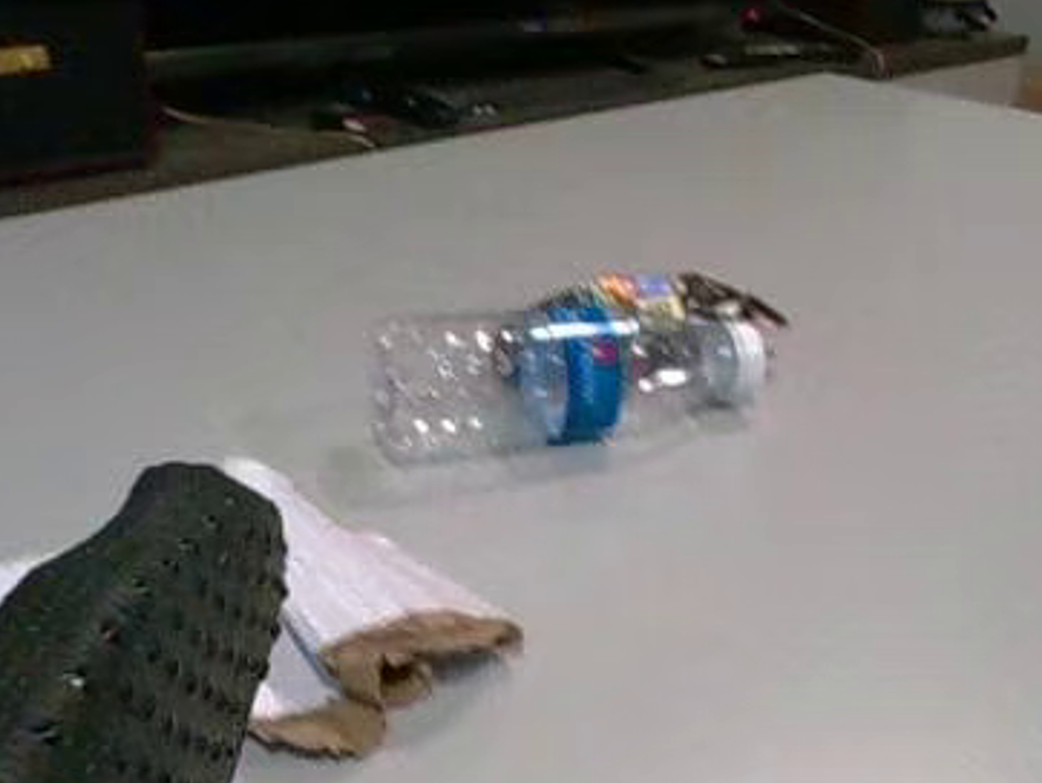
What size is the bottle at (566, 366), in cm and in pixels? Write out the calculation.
Actual span ≈ 14.2 cm
Opposite edges: (375, 400), (760, 332)
Span in pixels = √((760 - 375)² + (400 - 332)²) = 391 px
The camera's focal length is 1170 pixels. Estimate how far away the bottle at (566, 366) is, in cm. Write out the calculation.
Distance = focal length · actual span / span in pixels = 1170 · 14.2 / 391 = 42.5 cm
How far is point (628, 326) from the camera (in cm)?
40.6
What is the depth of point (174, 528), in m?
0.086
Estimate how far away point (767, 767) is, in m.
0.287
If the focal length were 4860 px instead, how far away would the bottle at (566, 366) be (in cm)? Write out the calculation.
Distance = focal length · actual span / span in pixels = 4860 · 14.2 / 391 = 176.5 cm
